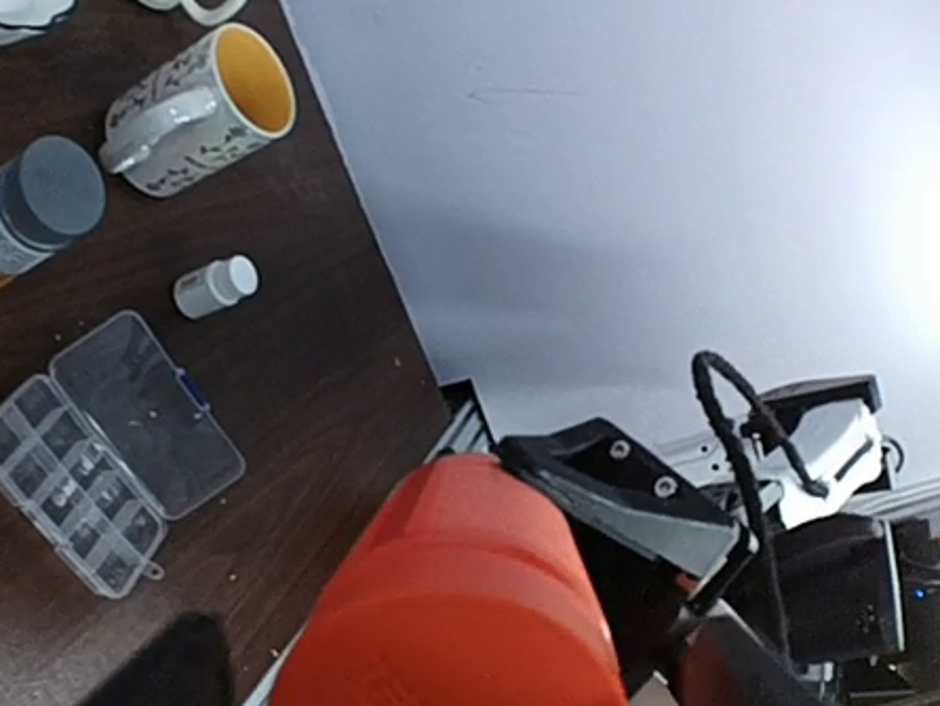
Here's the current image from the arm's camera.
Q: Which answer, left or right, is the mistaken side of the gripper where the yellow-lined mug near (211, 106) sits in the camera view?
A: right
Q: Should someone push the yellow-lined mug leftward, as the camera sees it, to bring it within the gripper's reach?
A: no
